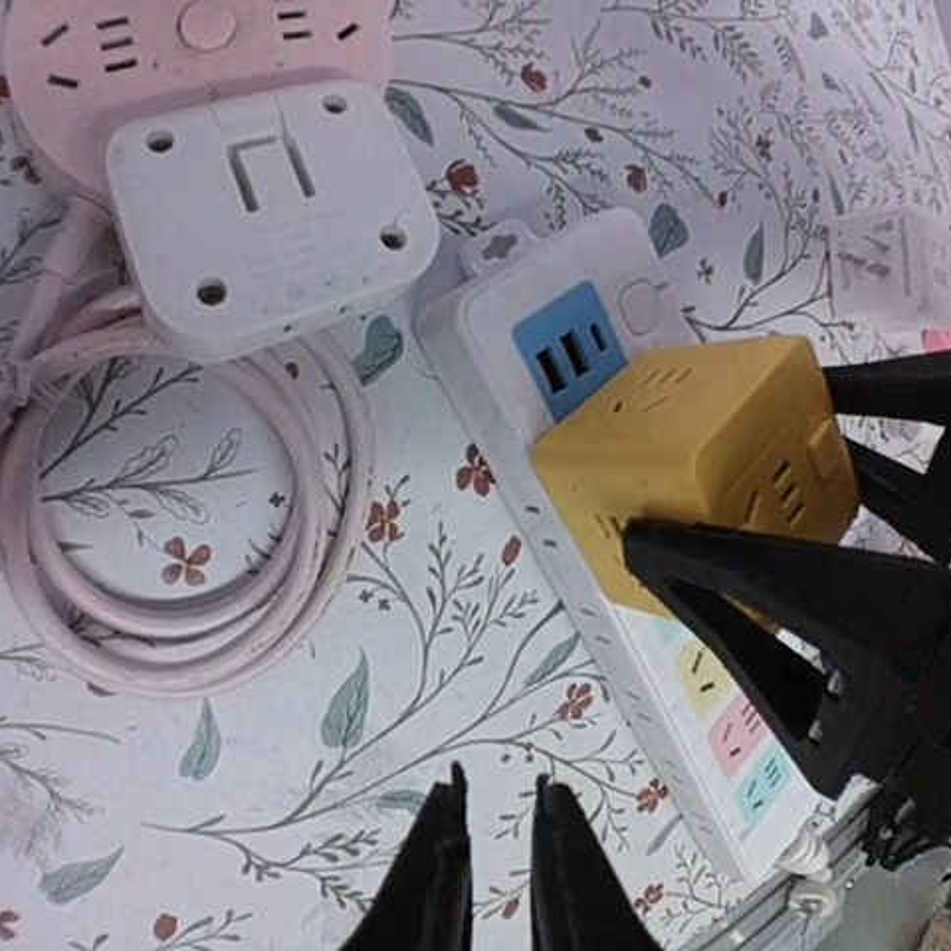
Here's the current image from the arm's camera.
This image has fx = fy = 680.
### Which of the two, the white adapter at <258, 199> or the cube at <696, 466>, is closer to the fingers of the gripper?
The cube.

### I need to line up with the strip at <634, 248>. How far sideways?
0.04 m to the right.

### How far ahead of the fingertips is the strip at <634, 248>, measured along the gripper's pointing direction?
0.15 m.

### On the wrist camera, does the arm need to shift up or down to be pointed dead at the strip at <634, 248>?
Up.

